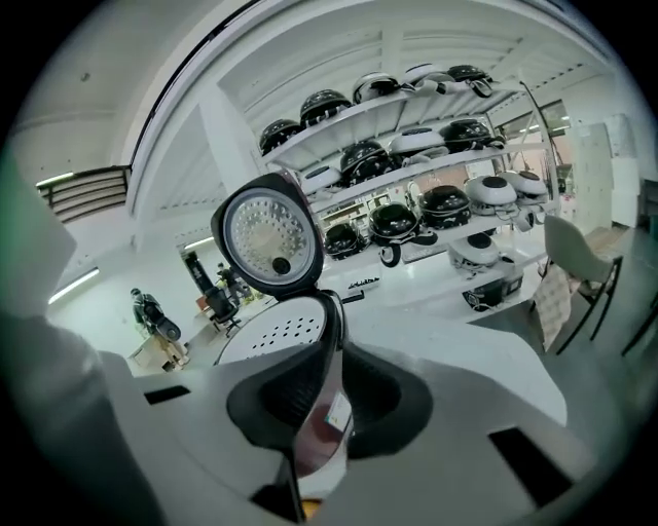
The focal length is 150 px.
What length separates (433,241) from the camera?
0.759 metres

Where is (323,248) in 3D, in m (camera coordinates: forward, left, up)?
(0.331, 0.020, 0.041)

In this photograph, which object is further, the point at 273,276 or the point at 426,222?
the point at 426,222

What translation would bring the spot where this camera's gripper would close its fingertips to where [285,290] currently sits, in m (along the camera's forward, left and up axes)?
(0.286, 0.116, -0.007)

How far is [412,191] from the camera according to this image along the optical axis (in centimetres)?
318.4

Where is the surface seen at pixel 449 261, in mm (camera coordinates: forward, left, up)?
(1197, -1043, 53)

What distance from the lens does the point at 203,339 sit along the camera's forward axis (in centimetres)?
297.9

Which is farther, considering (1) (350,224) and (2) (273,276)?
(1) (350,224)

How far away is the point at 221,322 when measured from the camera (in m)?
3.107

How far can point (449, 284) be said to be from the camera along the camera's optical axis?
98.8cm

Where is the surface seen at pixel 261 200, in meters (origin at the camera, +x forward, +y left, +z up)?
(0.292, 0.147, 0.138)

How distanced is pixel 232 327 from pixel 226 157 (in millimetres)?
3733

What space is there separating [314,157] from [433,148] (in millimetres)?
945

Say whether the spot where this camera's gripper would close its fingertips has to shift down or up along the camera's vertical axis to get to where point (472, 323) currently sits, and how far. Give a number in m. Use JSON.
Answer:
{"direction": "down", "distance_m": 0.395}

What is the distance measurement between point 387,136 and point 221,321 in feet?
14.545

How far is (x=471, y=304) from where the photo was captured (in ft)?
3.825

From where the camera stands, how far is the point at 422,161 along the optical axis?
26.19 inches

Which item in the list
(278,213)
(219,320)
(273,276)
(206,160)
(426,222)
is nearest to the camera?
(278,213)

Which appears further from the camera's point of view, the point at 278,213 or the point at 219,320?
the point at 219,320

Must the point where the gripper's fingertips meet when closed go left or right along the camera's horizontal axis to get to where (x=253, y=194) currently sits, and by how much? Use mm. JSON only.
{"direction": "left", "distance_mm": 158}

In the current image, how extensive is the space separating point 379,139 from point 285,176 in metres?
1.377

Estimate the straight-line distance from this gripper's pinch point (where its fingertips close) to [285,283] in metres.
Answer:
0.305

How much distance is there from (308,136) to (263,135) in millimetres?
307

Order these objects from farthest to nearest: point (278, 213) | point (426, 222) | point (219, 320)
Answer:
point (219, 320) → point (426, 222) → point (278, 213)

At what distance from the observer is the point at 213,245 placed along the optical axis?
499.2 centimetres

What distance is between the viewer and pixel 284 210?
29.8cm

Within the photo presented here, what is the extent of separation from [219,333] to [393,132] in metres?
4.826
